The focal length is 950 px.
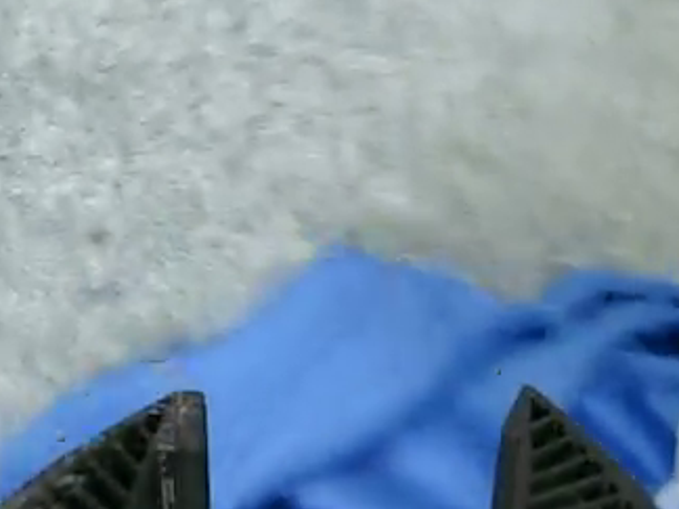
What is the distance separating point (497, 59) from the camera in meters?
0.236

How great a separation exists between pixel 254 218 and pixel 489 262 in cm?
5.8

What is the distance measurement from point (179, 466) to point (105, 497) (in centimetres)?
1.4

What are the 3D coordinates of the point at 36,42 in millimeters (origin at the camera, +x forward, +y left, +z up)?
(218, 71, 50)

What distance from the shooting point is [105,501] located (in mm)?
108

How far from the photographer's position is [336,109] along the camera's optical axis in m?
0.230

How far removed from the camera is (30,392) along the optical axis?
0.219 meters

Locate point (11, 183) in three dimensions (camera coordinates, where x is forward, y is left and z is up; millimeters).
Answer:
(217, 77, 17)

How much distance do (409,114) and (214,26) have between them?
0.051 m

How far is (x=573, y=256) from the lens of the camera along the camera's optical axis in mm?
241

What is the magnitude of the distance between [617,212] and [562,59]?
0.130 ft

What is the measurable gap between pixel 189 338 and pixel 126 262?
0.077ft

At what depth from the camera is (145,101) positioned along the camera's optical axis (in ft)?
0.734

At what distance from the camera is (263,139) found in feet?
0.747

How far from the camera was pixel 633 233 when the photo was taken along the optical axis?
0.243m

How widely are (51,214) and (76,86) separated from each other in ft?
0.101

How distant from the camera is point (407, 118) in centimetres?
23.3

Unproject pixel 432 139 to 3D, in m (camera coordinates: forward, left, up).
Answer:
(0.234, -0.022, 0.028)
